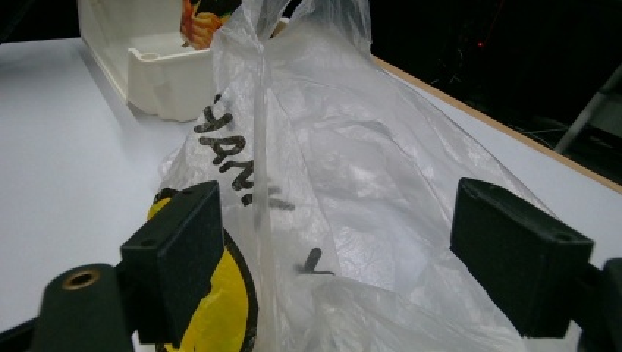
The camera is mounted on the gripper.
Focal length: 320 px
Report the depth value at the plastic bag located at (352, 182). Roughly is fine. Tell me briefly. Roughly 29 cm from the viewpoint.
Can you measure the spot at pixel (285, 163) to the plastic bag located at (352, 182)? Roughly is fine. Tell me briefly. Around 12 cm, point to point.
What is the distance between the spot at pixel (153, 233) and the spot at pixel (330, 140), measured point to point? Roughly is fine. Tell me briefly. approx 23 cm
